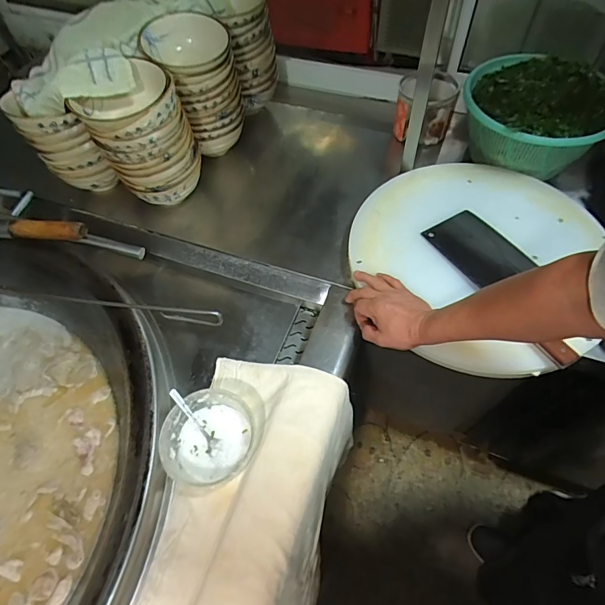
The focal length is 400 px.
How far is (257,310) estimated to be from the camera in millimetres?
769

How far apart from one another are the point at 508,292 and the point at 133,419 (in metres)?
0.558

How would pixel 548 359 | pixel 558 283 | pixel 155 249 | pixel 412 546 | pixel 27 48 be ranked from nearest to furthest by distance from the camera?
pixel 558 283 < pixel 548 359 < pixel 155 249 < pixel 412 546 < pixel 27 48

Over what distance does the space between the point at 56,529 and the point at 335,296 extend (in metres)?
0.608

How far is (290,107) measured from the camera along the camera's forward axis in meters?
1.034

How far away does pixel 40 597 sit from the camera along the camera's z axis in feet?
2.005

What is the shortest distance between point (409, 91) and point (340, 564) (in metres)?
1.249

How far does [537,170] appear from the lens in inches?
31.97

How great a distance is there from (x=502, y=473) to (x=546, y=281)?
1.080m

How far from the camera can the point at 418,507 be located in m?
1.239

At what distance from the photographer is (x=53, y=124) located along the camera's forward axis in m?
0.726

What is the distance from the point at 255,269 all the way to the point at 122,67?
0.414 meters

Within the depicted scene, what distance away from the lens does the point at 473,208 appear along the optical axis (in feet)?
2.523

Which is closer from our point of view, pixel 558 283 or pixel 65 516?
pixel 558 283

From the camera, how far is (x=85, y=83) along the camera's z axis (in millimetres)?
689

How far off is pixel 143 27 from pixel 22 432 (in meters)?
0.789

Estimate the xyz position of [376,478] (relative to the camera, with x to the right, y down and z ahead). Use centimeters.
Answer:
(23.5, 55.9, 128.3)

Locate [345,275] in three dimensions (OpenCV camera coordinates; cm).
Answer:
(8.2, -5.0, 76.1)

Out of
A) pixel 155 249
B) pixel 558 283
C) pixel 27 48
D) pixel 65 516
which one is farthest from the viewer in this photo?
pixel 27 48

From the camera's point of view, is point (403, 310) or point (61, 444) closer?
point (403, 310)

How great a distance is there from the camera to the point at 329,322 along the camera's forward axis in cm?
70.7

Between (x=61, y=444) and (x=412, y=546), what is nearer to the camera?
(x=61, y=444)

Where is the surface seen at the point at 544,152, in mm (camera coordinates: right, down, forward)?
(449, -279, 753)
